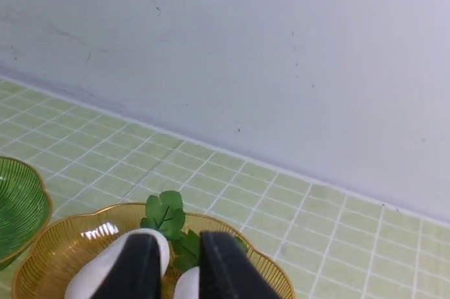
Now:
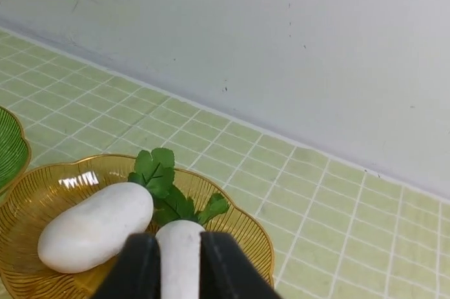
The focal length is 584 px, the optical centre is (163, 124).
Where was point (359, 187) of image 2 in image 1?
[377, 222]
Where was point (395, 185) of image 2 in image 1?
[413, 218]
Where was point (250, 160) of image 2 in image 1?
[267, 200]
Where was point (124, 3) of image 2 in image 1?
[136, 53]
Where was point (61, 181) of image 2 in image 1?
[83, 233]
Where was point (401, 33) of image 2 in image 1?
[407, 68]
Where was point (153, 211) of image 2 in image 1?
[172, 256]
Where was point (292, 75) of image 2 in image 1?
[303, 114]
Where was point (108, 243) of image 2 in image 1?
hidden
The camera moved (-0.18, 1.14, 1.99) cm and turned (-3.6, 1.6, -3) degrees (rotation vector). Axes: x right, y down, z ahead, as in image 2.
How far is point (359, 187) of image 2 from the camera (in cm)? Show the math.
Match in image 1: (377, 222)
Lens distortion: small
Without the rotation = (377, 222) rotated by (3.6, -1.6, 3) degrees = (353, 194)
Disparity in y = 194 - 187 = 7 px, too small to triangulate
Estimated depth ≈ 75.4 cm
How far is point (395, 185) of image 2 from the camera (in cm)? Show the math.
Match in image 1: (413, 218)
Lens distortion: small
Without the rotation = (413, 218) rotated by (3.6, -1.6, 3) degrees = (388, 192)
Disparity in x = 388 - 395 = -7 px, too small to triangulate
Estimated depth ≈ 77.6 cm
